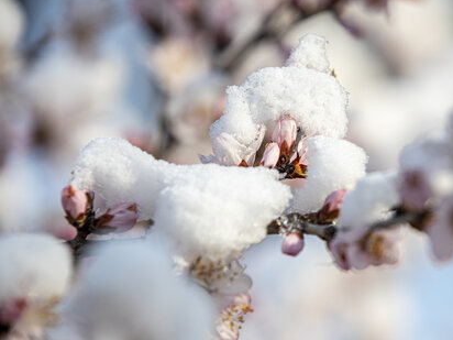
- Find the real distance, not the image one, between the blossom near (365, 248) and point (305, 125).
1. 0.034 m 2. 0.020 m 3. 0.060 m
- 3
- Nearer to camera: point (305, 125), or the blossom near (365, 248)?
1. point (305, 125) 2. the blossom near (365, 248)
- 2
- Checking: how far is point (46, 248) from my camera right now?
1. 0.093 m 2. 0.474 m 3. 0.160 m 4. 0.275 m
- 4
- Measure the straight-line distance from point (183, 256) to point (173, 216).
- 0.013 m
- How far from the camera would you say point (173, 216) is?
1. 0.279 m 2. 0.443 m
- 1
- Where along the depth axis is point (183, 256), counting from the camera?
1. 0.147 m 2. 0.281 m
- 2
